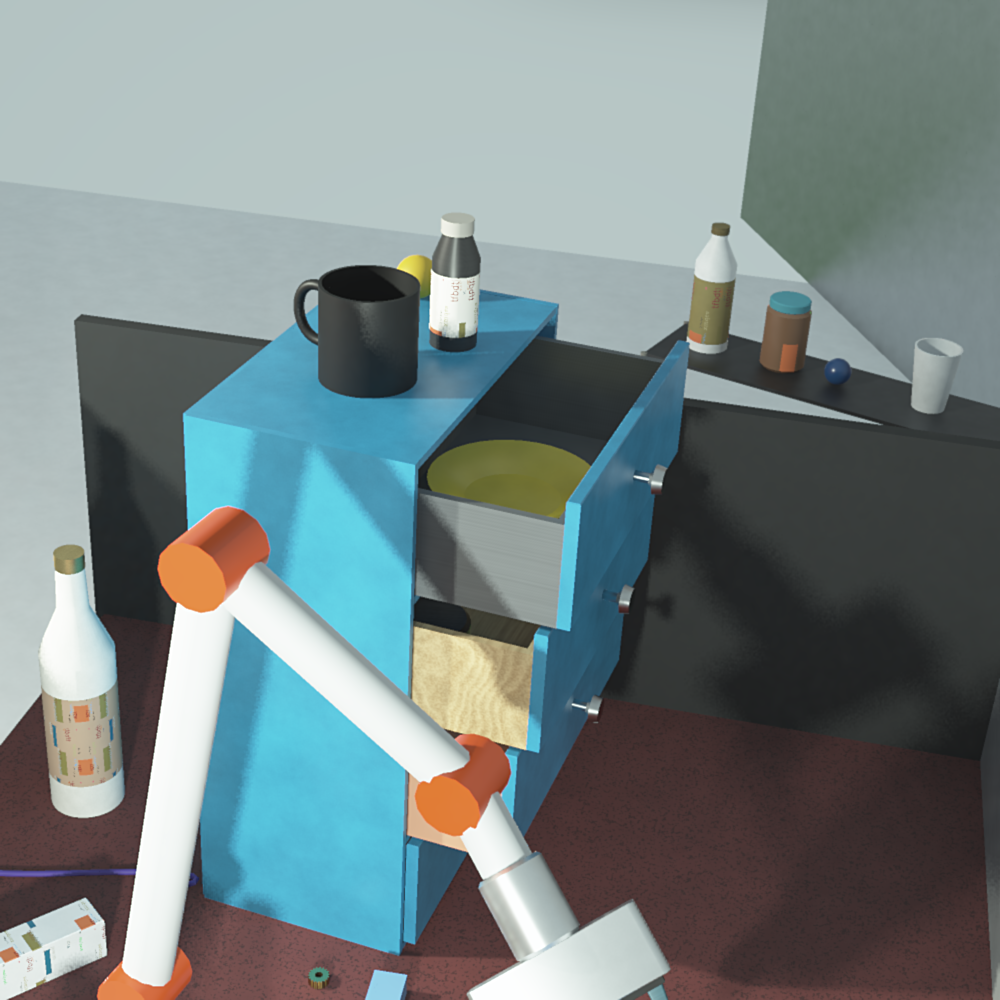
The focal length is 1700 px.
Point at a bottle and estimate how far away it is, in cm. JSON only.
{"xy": [80, 698], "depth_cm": 171.5}
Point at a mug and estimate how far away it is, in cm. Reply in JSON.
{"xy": [364, 331], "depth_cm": 145.2}
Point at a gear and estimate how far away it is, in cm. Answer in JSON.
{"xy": [318, 978], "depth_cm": 159.1}
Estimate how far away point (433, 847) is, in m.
1.628
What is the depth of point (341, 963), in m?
1.622
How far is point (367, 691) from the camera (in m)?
1.228
